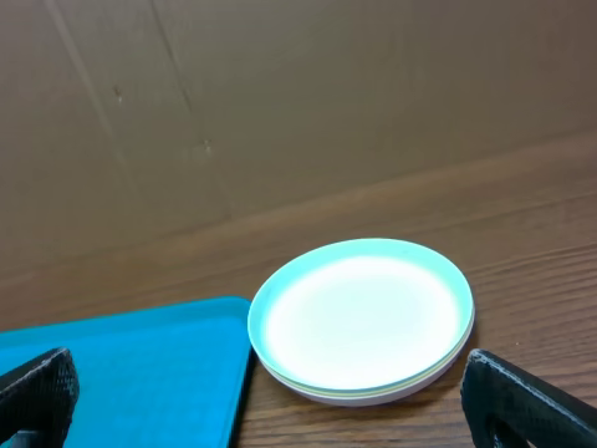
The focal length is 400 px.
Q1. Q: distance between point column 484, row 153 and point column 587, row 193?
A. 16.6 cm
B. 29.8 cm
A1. A.

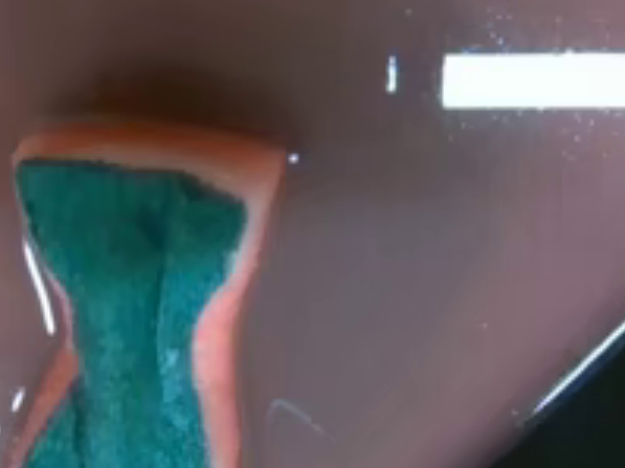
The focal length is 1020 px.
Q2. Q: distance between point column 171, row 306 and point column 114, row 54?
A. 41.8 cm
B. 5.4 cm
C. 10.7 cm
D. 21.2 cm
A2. B.

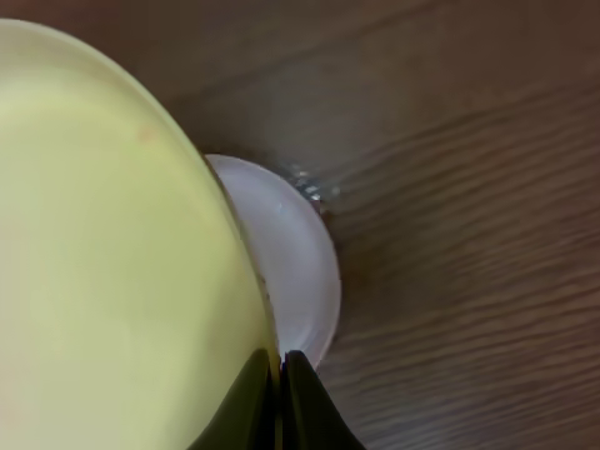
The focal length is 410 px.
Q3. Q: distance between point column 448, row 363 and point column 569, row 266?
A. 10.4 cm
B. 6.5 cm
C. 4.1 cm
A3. A.

